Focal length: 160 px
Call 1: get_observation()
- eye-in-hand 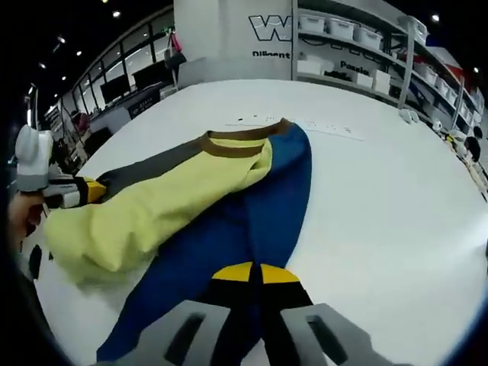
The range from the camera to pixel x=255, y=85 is 574 mm.
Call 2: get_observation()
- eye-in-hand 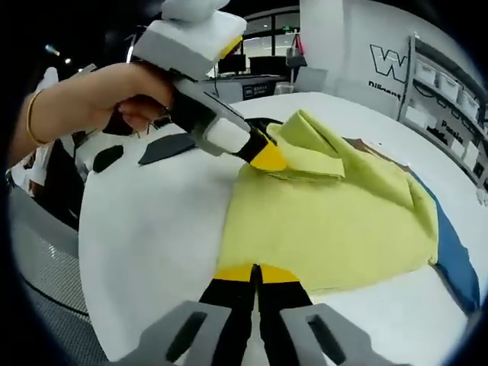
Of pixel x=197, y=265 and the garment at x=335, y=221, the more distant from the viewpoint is the garment at x=335, y=221.
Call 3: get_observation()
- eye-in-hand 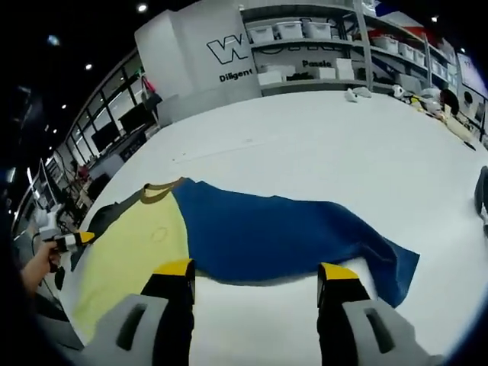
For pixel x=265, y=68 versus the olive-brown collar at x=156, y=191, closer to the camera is the olive-brown collar at x=156, y=191.
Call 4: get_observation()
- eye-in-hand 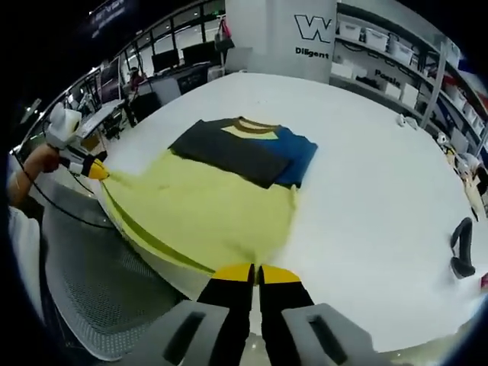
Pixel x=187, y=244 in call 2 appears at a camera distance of 136 mm.
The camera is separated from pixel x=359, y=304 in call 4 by 151 mm.
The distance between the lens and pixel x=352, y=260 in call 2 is 114 mm.
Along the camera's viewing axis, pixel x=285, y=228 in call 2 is 143 mm out.
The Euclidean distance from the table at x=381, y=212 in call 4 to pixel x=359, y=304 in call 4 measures 181 mm.
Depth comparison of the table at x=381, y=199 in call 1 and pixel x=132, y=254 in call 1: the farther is the table at x=381, y=199 in call 1.
